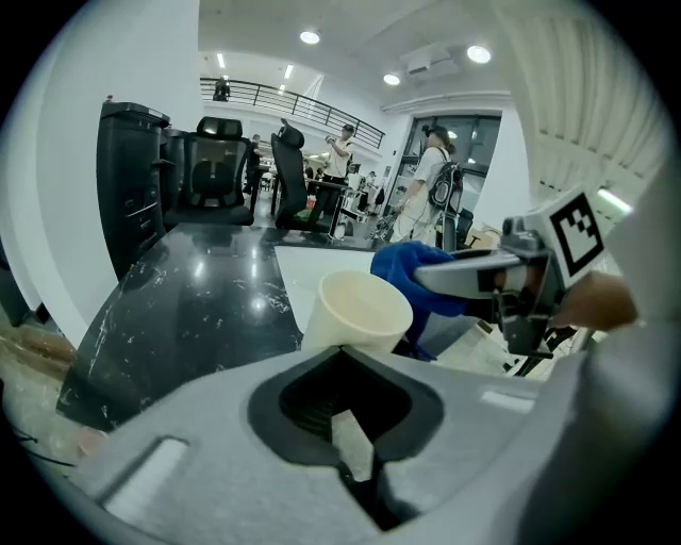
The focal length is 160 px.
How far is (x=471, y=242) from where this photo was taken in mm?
2888

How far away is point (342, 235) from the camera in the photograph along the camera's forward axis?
0.549 m

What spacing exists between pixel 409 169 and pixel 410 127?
178.1 centimetres

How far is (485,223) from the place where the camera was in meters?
3.164

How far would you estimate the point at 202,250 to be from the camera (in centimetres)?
26.7

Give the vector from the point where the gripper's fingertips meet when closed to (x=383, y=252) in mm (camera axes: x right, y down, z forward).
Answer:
(45, -73, 79)

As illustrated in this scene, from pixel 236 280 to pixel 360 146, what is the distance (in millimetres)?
7039

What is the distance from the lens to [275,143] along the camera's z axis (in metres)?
0.806

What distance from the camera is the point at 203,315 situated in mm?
157

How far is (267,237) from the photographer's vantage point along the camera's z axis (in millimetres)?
409

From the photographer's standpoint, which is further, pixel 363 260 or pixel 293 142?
pixel 293 142

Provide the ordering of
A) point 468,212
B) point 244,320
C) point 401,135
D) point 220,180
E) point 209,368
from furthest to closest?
1. point 401,135
2. point 468,212
3. point 220,180
4. point 244,320
5. point 209,368

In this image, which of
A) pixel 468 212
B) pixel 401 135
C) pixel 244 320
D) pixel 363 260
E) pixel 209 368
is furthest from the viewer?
pixel 401 135

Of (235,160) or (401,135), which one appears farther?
(401,135)

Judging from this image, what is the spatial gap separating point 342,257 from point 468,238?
3.963 m

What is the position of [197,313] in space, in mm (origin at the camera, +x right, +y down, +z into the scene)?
(-174, 54, 155)

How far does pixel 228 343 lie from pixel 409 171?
6.766 m

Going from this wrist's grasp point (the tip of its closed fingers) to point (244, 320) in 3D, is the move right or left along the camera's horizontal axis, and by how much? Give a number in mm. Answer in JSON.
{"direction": "left", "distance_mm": 124}

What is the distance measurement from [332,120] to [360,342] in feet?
22.876

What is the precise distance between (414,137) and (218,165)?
6.806 m

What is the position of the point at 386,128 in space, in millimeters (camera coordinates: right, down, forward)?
(1965, -5904, 5295)

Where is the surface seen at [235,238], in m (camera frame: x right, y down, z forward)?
(-0.255, -0.074, 0.351)

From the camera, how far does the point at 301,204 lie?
3.894 ft

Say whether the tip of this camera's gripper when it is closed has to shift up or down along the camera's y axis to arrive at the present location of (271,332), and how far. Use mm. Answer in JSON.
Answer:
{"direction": "down", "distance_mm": 22}

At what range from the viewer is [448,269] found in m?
0.127

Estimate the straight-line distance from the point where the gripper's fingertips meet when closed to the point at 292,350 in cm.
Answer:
8.9
